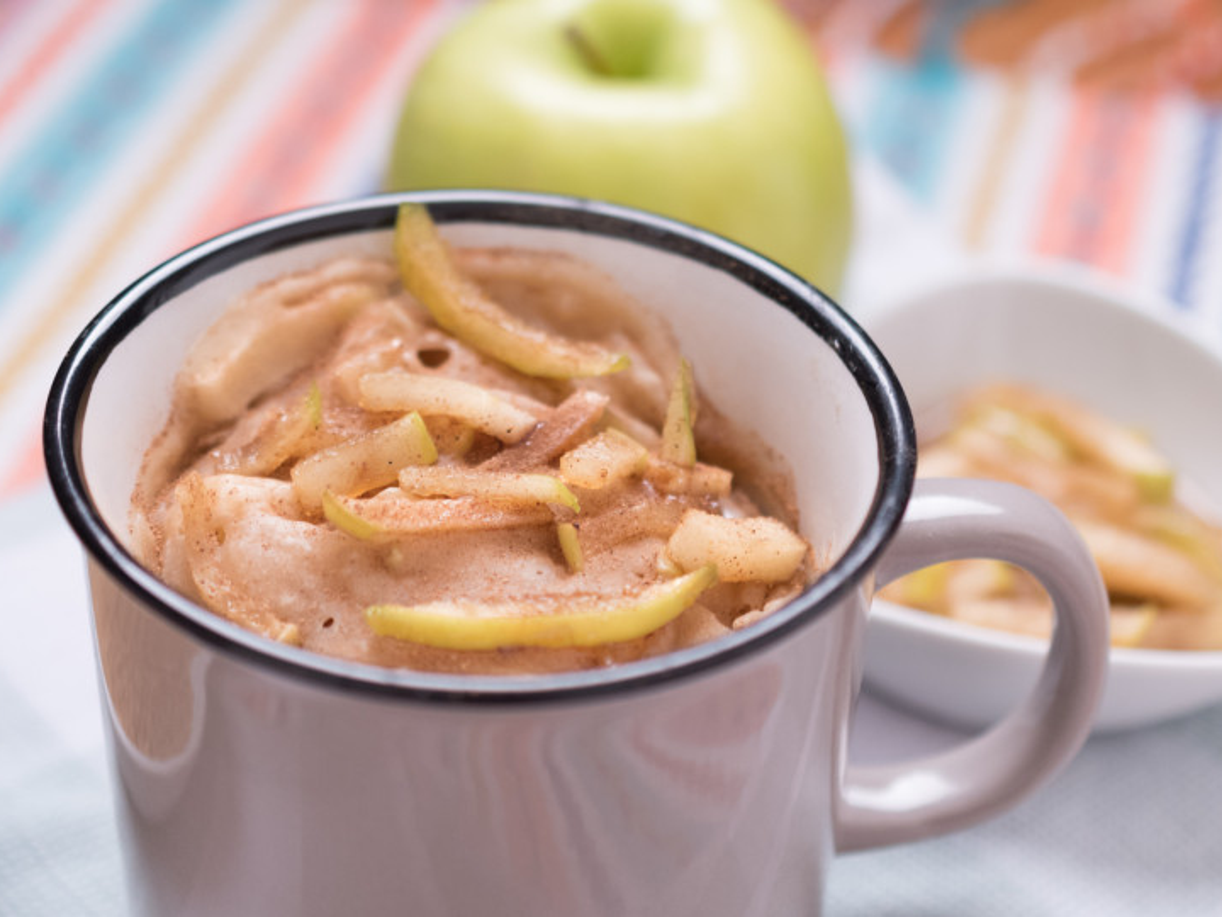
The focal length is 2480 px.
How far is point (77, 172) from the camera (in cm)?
44.5
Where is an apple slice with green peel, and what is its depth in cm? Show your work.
Location: (540, 617)
Edges: (374, 630), (717, 579)
Span in the image = sqrt((717 - 374)**2 + (630 - 579)**2) = 347 px
Physical span ~ 3.2 cm
Depth = focal length * physical span / span in the image = 2480 * 3.2 / 347 = 22.9 cm
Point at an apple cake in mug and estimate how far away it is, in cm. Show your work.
Location: (462, 471)
Edges: (167, 430), (793, 517)
Span in the image = sqrt((793 - 167)**2 + (517 - 430)**2) = 632 px
Physical span ~ 6.3 cm
Depth = focal length * physical span / span in the image = 2480 * 6.3 / 632 = 24.7 cm
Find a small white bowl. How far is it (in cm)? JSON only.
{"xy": [1185, 427], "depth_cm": 37.3}
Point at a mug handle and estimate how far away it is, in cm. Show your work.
Location: (1037, 714)
Edges: (942, 832), (1037, 496)
Span in the image = sqrt((1037 - 942)**2 + (832 - 496)**2) = 349 px
Physical span ~ 3.6 cm
Depth = focal length * physical span / span in the image = 2480 * 3.6 / 349 = 25.6 cm
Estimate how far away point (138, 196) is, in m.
0.442
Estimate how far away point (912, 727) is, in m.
0.315
